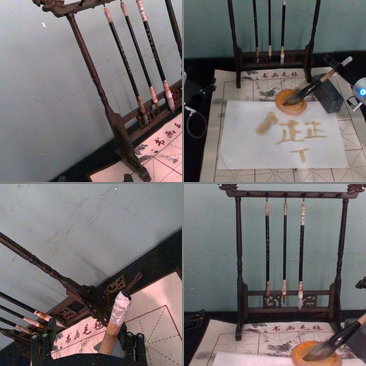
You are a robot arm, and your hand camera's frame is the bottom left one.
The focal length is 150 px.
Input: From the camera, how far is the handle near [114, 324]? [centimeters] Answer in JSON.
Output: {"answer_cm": 16.5}
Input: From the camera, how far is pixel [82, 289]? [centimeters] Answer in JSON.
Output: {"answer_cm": 27.4}
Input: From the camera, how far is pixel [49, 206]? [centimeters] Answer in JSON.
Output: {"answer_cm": 28.8}
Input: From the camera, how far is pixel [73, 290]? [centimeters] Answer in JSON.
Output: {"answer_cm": 26.1}
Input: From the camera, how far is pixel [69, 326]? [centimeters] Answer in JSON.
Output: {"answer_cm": 41.6}
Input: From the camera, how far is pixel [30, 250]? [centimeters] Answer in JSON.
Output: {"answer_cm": 35.4}
